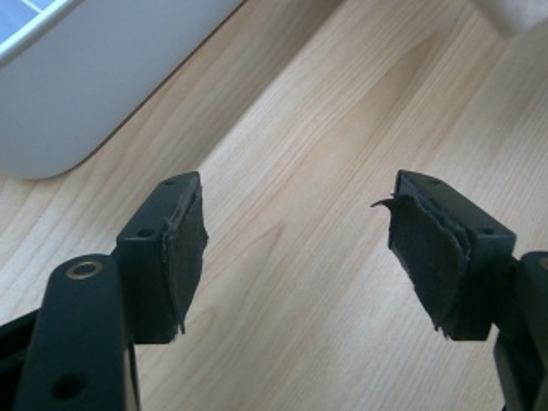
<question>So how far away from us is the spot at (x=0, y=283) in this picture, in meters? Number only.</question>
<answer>0.160</answer>
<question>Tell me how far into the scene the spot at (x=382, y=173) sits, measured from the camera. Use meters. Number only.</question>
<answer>0.189</answer>
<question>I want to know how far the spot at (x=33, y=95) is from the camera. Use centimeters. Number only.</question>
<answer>12.4</answer>
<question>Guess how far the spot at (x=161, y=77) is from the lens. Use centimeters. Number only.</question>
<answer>18.7</answer>
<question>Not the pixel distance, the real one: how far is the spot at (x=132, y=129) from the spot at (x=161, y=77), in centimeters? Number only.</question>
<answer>3.0</answer>
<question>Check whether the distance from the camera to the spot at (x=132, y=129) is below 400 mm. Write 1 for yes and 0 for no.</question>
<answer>1</answer>
